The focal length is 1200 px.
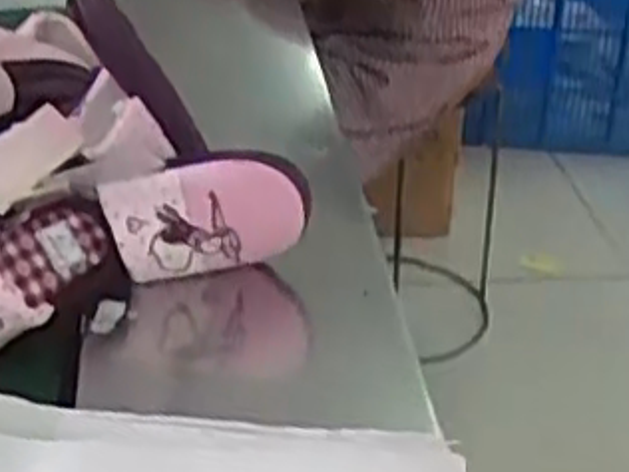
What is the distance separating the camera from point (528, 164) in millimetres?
2789

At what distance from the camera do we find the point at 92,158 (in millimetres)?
914

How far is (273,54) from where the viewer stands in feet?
4.775

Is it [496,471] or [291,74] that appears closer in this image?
[291,74]

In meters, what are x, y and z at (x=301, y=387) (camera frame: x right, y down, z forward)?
(-0.011, 0.123, 0.976)

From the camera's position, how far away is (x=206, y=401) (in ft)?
3.093

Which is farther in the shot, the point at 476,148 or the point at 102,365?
the point at 476,148

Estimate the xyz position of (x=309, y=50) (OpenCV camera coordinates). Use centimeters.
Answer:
(-0.6, -22.8, 148.3)

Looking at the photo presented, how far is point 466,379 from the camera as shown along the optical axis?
2.243 metres

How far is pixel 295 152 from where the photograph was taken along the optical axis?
1.163 m

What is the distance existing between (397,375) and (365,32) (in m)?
0.767

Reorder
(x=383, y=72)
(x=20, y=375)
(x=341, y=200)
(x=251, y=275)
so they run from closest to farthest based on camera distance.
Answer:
(x=20, y=375)
(x=251, y=275)
(x=341, y=200)
(x=383, y=72)

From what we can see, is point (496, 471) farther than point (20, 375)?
Yes

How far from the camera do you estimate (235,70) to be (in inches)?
57.46

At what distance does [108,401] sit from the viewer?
910mm

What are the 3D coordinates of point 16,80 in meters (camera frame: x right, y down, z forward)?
(-0.264, -0.138, 1.061)

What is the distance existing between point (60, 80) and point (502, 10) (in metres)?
0.879

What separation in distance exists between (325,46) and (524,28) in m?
0.829

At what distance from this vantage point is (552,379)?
221.2 cm

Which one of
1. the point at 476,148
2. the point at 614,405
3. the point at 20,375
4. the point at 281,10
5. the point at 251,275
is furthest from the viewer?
the point at 476,148

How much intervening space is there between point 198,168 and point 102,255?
0.104 meters

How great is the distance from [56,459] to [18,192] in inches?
11.66

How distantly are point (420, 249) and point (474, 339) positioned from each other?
0.208m
